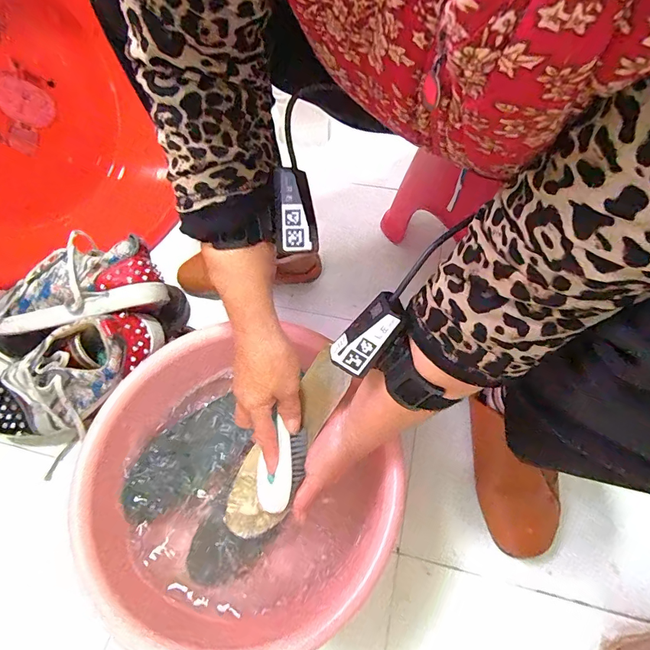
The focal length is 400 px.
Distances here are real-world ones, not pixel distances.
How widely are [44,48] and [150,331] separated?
622 millimetres

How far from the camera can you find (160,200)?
883mm

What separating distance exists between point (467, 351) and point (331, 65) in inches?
7.88

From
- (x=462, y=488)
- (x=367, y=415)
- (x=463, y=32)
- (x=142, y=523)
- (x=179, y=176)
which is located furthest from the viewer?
(x=462, y=488)

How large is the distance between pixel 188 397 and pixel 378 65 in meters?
0.446

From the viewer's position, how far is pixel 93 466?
42.9 cm

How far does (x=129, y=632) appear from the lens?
1.205ft

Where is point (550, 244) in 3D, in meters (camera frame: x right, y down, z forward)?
(0.109, -0.039, 0.194)

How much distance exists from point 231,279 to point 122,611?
1.060 ft

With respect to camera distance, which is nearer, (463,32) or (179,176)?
(463,32)

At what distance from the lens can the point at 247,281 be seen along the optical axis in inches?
13.25

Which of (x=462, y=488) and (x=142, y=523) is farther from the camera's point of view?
(x=462, y=488)

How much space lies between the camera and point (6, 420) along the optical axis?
1.678 feet

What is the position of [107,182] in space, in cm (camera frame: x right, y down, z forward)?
(-43.3, -28.3, 79.8)

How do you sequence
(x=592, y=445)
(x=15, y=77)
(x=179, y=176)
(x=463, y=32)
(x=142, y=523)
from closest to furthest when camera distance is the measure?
(x=463, y=32) → (x=592, y=445) → (x=179, y=176) → (x=142, y=523) → (x=15, y=77)

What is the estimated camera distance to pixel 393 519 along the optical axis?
38.7 centimetres

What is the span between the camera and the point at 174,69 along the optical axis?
10.60 inches

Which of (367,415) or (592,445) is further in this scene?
(367,415)

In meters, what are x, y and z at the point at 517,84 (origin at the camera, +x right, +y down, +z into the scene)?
(0.067, -0.084, 0.140)

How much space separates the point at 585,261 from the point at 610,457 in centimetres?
15.3

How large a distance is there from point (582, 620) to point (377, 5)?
0.611 metres

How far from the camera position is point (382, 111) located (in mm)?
245

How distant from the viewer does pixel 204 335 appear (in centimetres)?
49.3
